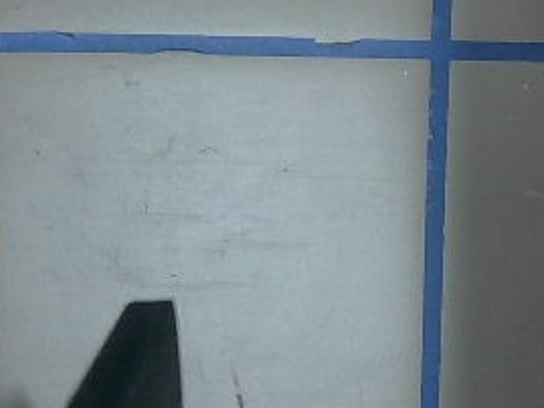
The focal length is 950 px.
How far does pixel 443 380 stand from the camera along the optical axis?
50.8 cm

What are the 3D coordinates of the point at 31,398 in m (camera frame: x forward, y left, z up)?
(0.547, 0.128, -0.103)

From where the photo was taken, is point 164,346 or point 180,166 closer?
point 164,346

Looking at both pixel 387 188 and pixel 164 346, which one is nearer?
pixel 164 346

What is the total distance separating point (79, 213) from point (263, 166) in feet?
0.33

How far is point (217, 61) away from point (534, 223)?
7.16 inches

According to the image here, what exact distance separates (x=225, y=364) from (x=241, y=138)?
4.87 inches

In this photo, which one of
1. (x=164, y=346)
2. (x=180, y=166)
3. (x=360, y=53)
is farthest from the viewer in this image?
(x=180, y=166)

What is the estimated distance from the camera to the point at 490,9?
45.2 centimetres

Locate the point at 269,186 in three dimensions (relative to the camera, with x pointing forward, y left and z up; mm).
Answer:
(494, 1, 9)

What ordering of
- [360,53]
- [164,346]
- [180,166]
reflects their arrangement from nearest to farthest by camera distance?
1. [164,346]
2. [360,53]
3. [180,166]

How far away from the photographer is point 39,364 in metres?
0.54

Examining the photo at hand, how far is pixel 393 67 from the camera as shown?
18.40 inches

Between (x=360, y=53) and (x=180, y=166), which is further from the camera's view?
(x=180, y=166)

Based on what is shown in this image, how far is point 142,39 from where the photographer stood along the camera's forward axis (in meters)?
0.48

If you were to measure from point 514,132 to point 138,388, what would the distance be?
0.37 m

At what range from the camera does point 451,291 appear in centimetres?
49.5

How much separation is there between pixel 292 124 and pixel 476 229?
109 mm

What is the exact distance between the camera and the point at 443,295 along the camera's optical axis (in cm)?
49.6

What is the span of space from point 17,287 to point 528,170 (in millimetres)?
276

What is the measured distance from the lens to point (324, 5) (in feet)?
1.52

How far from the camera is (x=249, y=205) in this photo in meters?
0.50

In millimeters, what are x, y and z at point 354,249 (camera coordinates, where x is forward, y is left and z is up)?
(496, -43, -24)
